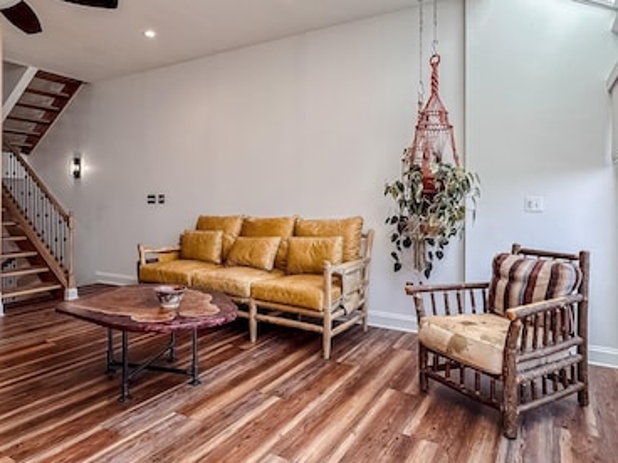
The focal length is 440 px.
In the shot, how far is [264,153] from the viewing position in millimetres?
4922

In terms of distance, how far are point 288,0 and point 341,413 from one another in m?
3.39

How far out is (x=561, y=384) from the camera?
2929mm

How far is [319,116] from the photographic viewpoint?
459 cm

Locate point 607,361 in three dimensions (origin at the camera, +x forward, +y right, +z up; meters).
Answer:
(3.61, 2.19, -0.95)

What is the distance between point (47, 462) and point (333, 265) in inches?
94.5

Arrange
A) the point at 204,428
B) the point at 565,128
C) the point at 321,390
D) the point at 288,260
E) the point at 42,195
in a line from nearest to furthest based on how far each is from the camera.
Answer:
the point at 204,428, the point at 321,390, the point at 565,128, the point at 288,260, the point at 42,195

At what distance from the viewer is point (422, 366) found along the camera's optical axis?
3.01 meters

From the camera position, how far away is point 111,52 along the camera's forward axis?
16.6 feet

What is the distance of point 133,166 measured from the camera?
5940 millimetres

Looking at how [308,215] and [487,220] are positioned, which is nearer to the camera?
[487,220]

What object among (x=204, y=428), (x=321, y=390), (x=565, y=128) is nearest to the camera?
(x=204, y=428)

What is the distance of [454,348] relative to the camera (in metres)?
2.72

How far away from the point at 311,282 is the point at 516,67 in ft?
8.09

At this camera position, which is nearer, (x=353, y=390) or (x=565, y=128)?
(x=353, y=390)

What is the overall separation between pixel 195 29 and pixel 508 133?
3.19 metres

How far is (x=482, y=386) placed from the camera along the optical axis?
3.19 meters

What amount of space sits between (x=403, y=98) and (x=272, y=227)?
1.82 m

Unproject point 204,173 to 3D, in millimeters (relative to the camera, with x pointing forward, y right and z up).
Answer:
(5360, -1344, 743)

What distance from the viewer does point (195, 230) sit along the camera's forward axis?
16.7 feet

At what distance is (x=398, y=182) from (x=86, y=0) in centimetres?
291

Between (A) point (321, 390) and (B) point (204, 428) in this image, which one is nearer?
(B) point (204, 428)

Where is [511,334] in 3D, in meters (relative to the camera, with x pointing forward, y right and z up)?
(2.47, 1.04, -0.53)
